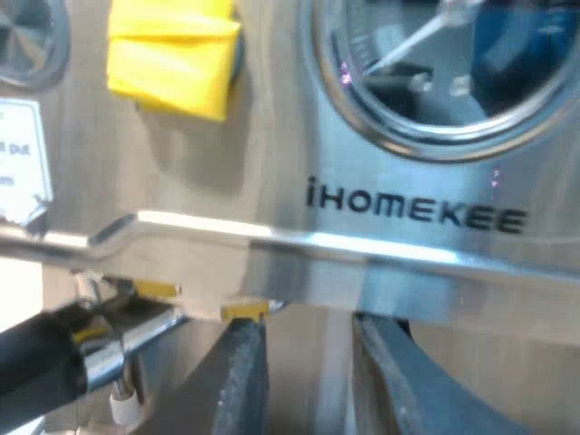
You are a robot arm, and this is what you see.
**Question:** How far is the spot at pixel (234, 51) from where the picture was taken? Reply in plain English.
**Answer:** 9.5 centimeters from the camera.

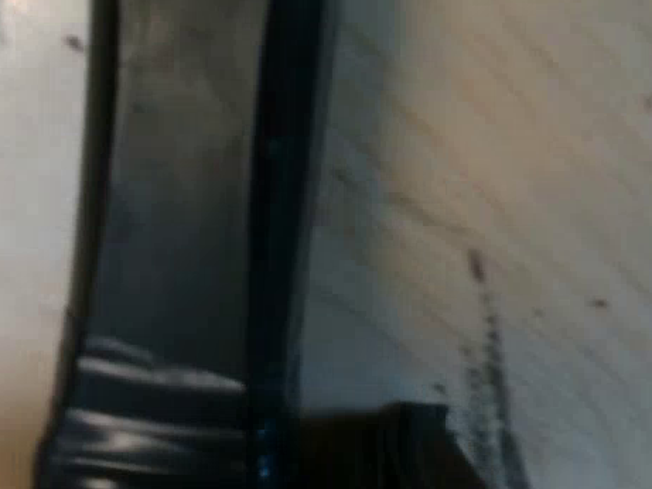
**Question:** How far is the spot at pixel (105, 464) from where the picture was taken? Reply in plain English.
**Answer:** 9.1 centimeters from the camera.

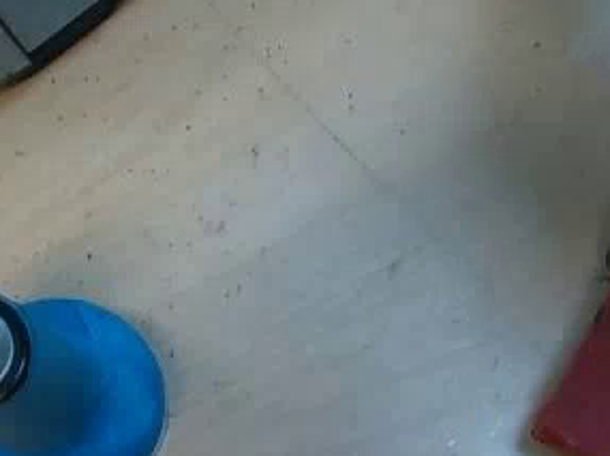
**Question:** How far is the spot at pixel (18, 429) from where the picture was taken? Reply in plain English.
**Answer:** 26.3 centimeters from the camera.

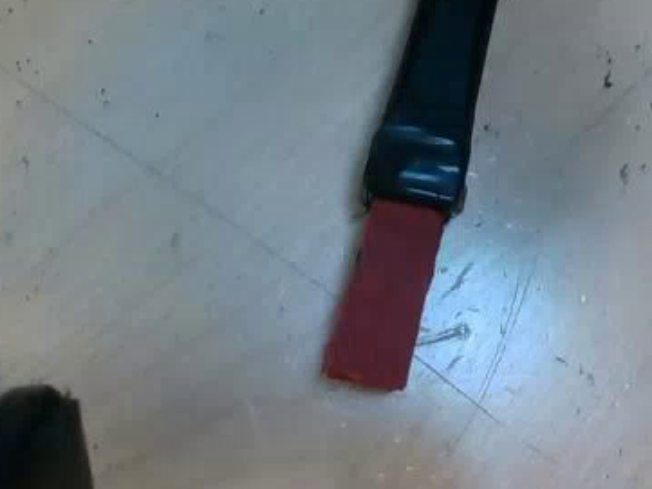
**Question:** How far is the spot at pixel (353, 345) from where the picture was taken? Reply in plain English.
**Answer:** 27.0 centimeters from the camera.

